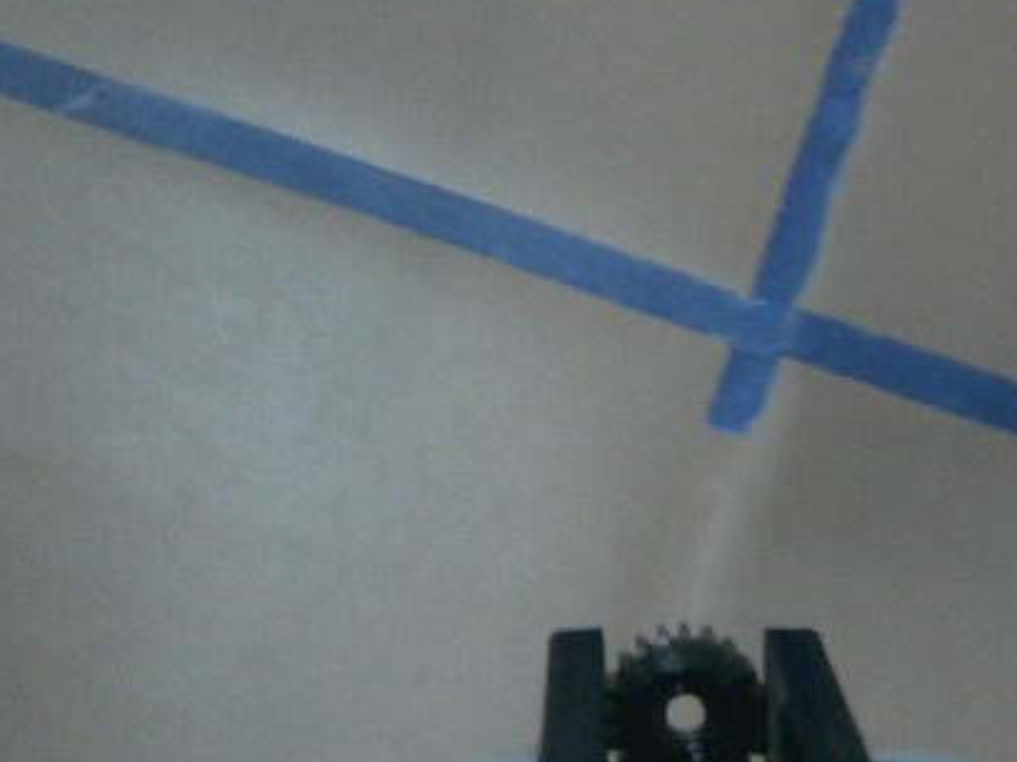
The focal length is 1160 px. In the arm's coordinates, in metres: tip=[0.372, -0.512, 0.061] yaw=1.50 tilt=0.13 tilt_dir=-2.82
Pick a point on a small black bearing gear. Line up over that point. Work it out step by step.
Small black bearing gear: pixel (688, 745)
Going straight down, the gripper lands at: (682, 697)
Offset right in the picture ≈ 0.000 m
Offset up in the picture ≈ -0.006 m
Picture right, in the arm's axes = (cos(yaw), sin(yaw)) = (cos(1.50), sin(1.50)) = (0.071, 0.997)
Picture up, in the arm's axes = (-sin(yaw), cos(yaw)) = (-0.997, 0.071)
Move = offset right · picture right + offset up · picture up = 0.000 · (0.071, 0.997) + (-0.006) · (-0.997, 0.071) = (0.006, 0.000) m
New position = tip + move = (0.372, -0.512) + (0.006, 0.000) = (0.378, -0.512) m
Length of the move = √(0.006² + 0.000²) = 0.006 m
Lined up to begin with (within 0.02 m)? 0.006 < 0.02, so yes
